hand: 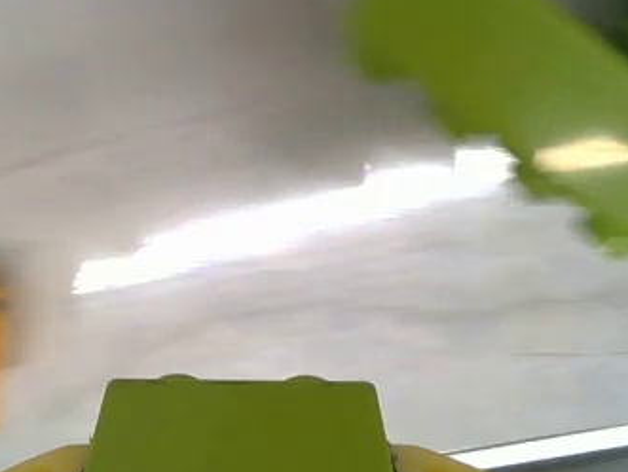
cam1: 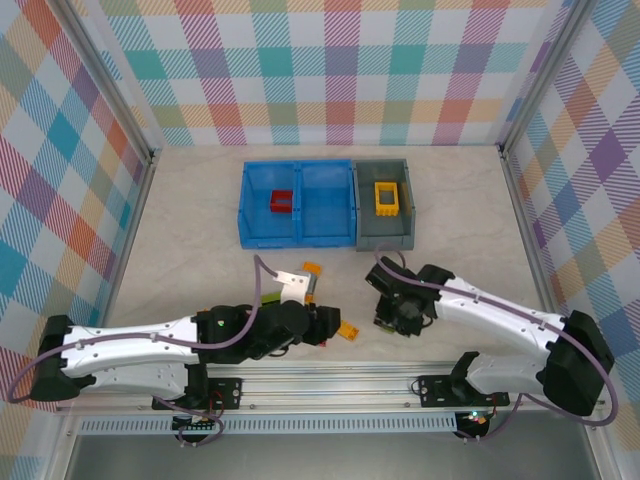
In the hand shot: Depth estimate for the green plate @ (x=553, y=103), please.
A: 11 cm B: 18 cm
A
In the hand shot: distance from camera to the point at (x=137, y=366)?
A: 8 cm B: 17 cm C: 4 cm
B
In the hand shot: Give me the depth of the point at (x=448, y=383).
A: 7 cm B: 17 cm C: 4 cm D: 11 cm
B
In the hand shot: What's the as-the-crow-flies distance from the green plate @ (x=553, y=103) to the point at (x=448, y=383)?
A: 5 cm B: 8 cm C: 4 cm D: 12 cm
B
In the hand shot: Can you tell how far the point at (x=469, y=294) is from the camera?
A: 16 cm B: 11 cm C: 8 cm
A
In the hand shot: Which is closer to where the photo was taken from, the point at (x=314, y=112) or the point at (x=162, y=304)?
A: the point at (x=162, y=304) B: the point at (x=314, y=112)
B
